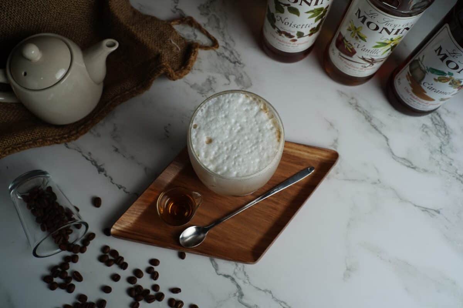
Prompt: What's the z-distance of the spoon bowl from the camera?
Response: 56.3 cm from the camera.

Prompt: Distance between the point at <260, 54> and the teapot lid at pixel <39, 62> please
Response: Looks like 26.7 cm.

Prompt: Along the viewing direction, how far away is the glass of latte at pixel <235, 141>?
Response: 50.2 cm from the camera.

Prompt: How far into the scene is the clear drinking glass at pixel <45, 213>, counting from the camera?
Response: It's about 56.1 cm away.

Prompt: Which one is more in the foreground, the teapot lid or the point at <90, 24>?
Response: The teapot lid is nearer.

